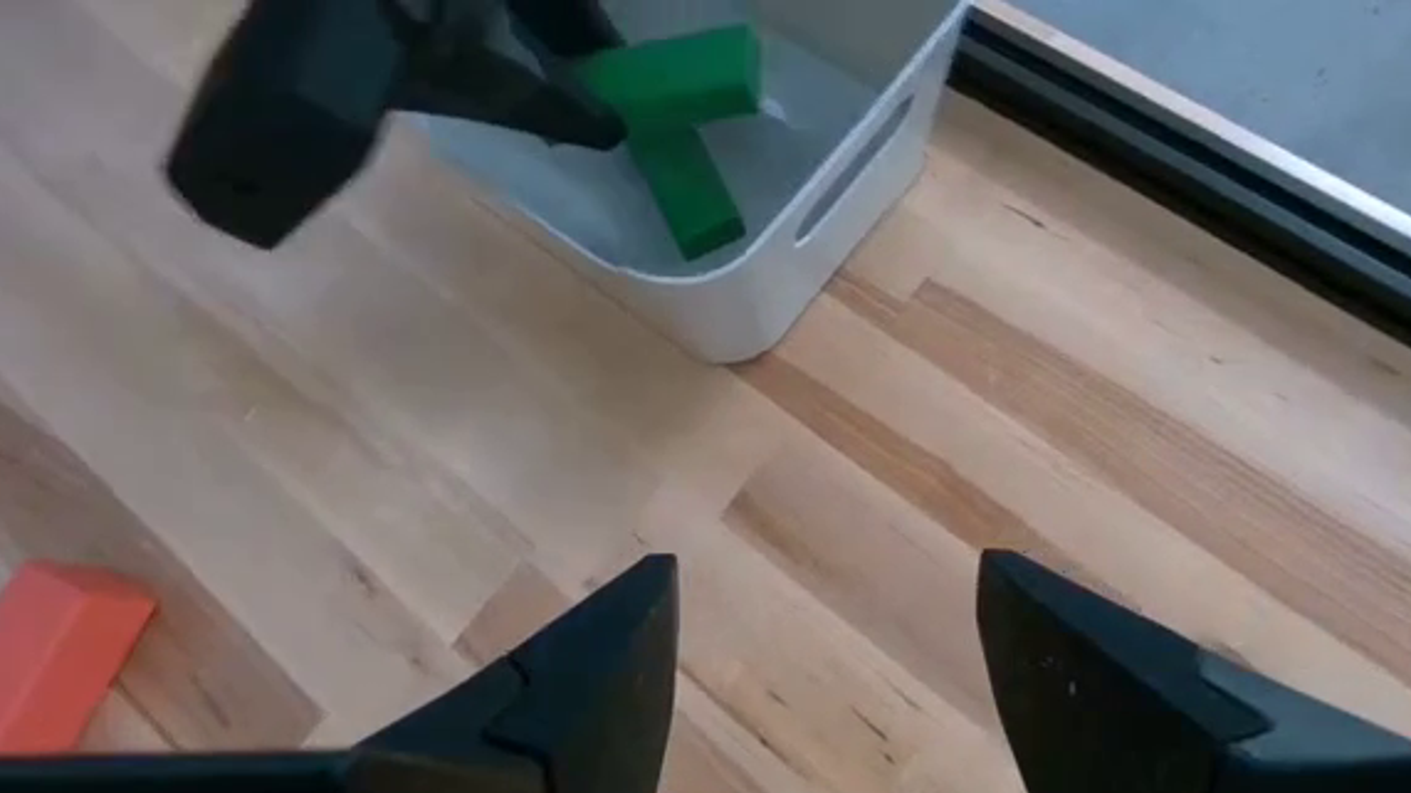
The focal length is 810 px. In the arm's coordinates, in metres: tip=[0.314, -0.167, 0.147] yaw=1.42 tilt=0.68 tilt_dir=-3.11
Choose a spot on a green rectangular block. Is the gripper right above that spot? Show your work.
Green rectangular block: at (678, 82)
Going straight down, the gripper lands at: (866, 651)
Offset right in the picture ≈ -0.055 m
Offset up in the picture ≈ 0.184 m
Picture right, in the arm's axes = (cos(yaw), sin(yaw)) = (cos(1.42), sin(1.42)) = (0.150, 0.989)
Picture up, in the arm's axes = (-sin(yaw), cos(yaw)) = (-0.989, 0.150)
Move = offset right × picture right + offset up × picture up = -0.055 × (0.150, 0.989) + 0.184 × (-0.989, 0.150) = (-0.190, -0.027) m
New position = tip + move = (0.314, -0.167) + (-0.190, -0.027) = (0.124, -0.194) m
Distance to move = √((-0.190)² + (-0.027)²) = 0.192 m
Lined up (within 0.02 m)? 0.192 ≥ 0.02, so no
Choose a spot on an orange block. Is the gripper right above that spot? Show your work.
Orange block: at (50, 646)
Going straight down, the gripper lands at: (866, 651)
Offset right in the picture ≈ -0.260 m
Offset up in the picture ≈ 0.001 m
Picture right, in the arm's axes = (cos(yaw), sin(yaw)) = (cos(1.42), sin(1.42)) = (0.150, 0.989)
Picture up, in the arm's axes = (-sin(yaw), cos(yaw)) = (-0.989, 0.150)
Move = offset right × picture right + offset up × picture up = -0.260 × (0.150, 0.989) + 0.001 × (-0.989, 0.150) = (-0.040, -0.257) m
New position = tip + move = (0.314, -0.167) + (-0.040, -0.257) = (0.274, -0.424) m
Distance to move = √((-0.040)² + (-0.257)²) = 0.260 m
Lined up (within 0.02 m)? 0.260 ≥ 0.02, so no
